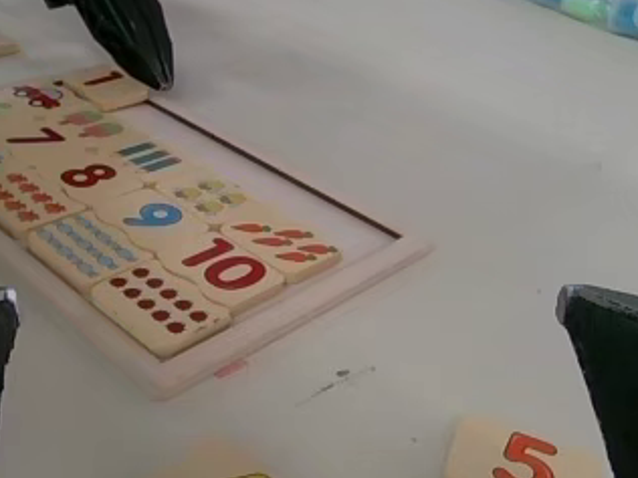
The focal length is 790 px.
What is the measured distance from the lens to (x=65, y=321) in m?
0.234

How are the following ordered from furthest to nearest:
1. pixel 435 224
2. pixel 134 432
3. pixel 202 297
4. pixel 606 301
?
pixel 435 224
pixel 202 297
pixel 134 432
pixel 606 301

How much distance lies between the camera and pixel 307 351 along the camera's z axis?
24.4 cm

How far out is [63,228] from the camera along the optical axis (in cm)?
27.0

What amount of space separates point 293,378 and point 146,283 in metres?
0.060

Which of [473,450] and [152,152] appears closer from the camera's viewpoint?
[473,450]

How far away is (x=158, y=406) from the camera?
21.1cm

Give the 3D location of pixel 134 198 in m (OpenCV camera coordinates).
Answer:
(-0.073, -0.016, 0.296)

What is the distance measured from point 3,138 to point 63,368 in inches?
5.67

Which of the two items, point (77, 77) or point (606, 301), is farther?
point (77, 77)

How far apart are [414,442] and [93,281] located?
11.3cm

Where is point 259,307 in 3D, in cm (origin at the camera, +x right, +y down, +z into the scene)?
(-2.1, 2.2, 25.6)

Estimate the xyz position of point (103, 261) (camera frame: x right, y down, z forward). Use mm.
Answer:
(-75, 7, 258)

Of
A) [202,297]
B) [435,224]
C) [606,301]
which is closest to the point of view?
[606,301]

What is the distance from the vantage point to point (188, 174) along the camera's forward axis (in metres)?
0.322

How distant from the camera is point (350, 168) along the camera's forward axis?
357 mm

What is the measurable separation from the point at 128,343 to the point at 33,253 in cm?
5.6

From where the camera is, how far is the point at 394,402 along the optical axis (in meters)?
0.231

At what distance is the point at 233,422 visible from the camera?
0.211 metres

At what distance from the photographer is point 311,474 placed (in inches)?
7.87

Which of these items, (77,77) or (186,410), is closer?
(186,410)

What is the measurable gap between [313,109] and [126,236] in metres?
0.164

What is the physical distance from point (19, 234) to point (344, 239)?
12.2cm
